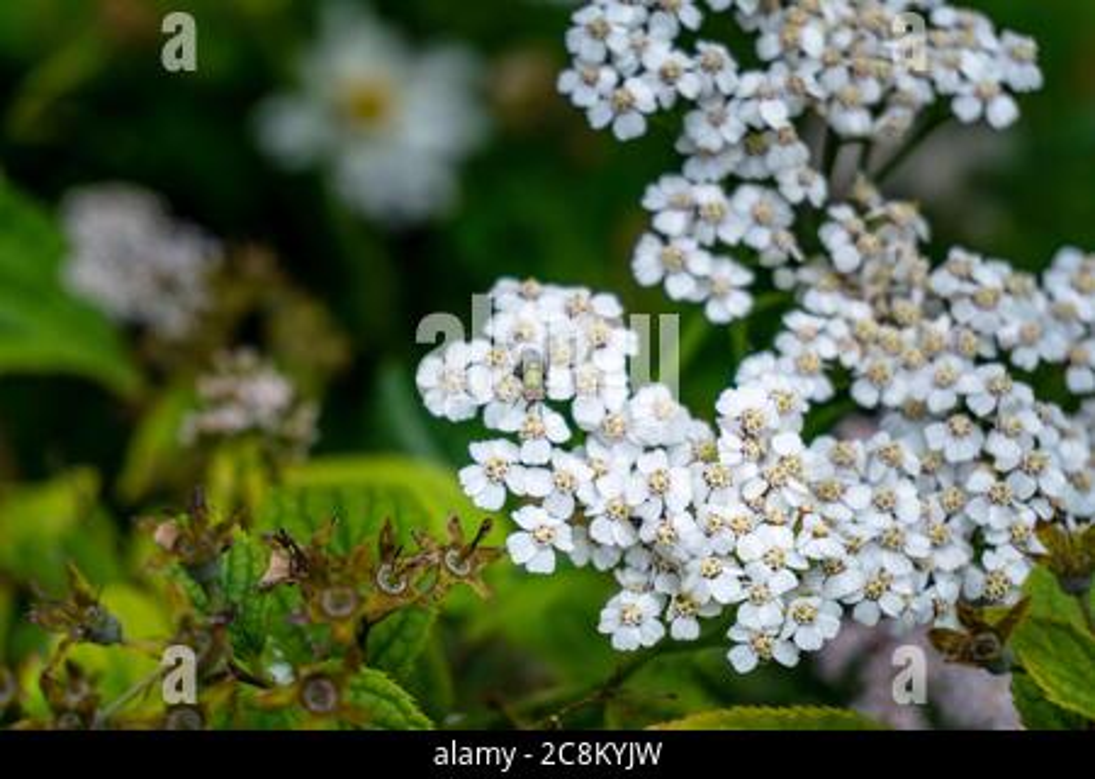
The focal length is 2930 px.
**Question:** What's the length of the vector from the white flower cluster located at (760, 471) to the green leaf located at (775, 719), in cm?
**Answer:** 2.3 cm

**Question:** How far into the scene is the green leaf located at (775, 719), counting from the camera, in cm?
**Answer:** 27.2 cm

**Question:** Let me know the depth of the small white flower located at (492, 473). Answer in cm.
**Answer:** 26.9 cm

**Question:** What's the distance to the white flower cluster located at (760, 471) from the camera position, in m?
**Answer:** 0.269 m

